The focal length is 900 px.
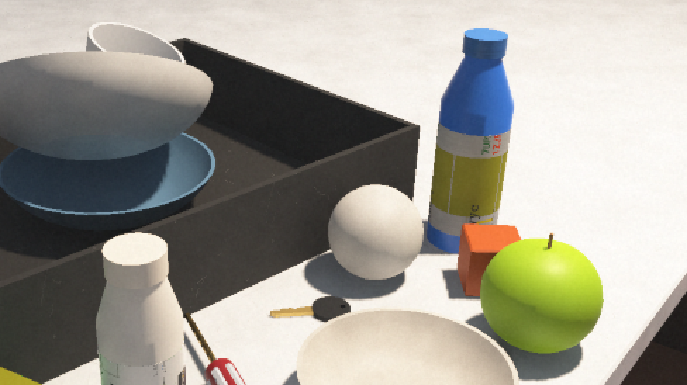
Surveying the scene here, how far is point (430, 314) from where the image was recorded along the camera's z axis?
0.562 m

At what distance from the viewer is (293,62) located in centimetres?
107.0

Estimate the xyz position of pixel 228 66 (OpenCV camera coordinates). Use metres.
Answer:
(-0.108, -0.118, 0.847)

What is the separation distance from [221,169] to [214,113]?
0.112 metres

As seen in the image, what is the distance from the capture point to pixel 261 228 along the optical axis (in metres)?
0.616

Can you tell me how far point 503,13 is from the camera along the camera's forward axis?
1297 millimetres

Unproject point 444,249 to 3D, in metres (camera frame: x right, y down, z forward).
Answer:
(0.075, 0.043, 0.688)

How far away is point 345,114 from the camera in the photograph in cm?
75.6

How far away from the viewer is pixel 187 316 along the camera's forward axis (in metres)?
0.571

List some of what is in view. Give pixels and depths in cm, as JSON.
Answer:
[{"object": "bowl", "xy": [407, 378], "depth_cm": 54.1}, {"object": "bottle", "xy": [472, 141], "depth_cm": 64.4}]

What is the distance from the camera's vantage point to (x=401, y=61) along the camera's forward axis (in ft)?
3.577

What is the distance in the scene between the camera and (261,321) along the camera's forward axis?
59.2cm
